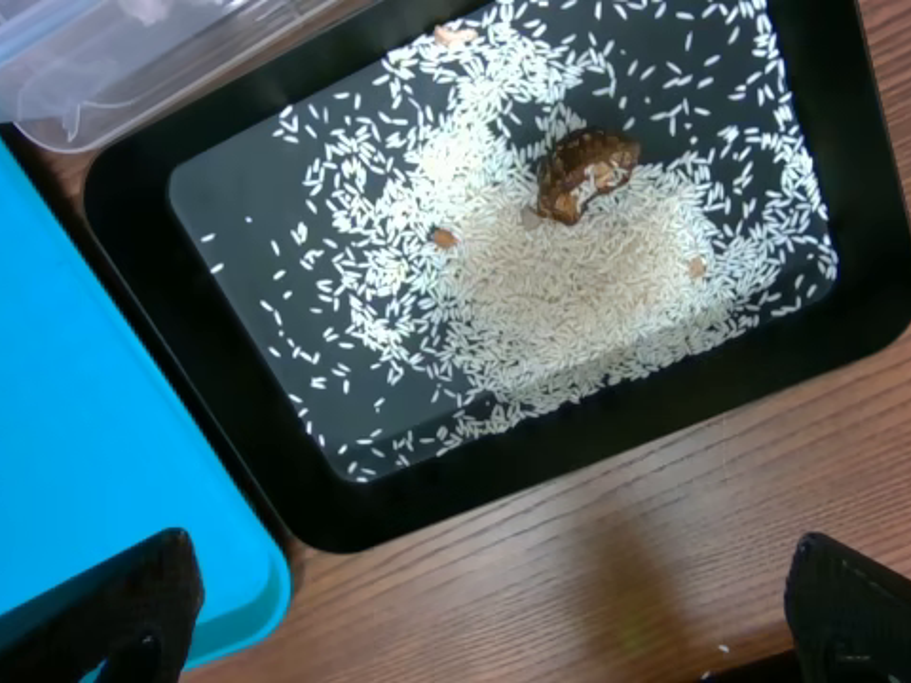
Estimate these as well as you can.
Assess: is the brown food scrap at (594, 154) too wide for a finger spread of 5.2 centimeters?
a) No
b) Yes
Answer:
a
In this wrist-camera shot, is the black tray at (346, 515) to the right or the left of the brown food scrap?
a) right
b) left
Answer:
b
If the robot picked up the brown food scrap and carried it over to the black tray at (346, 515), would it move up or down in the image?
a) down
b) up
Answer:
a
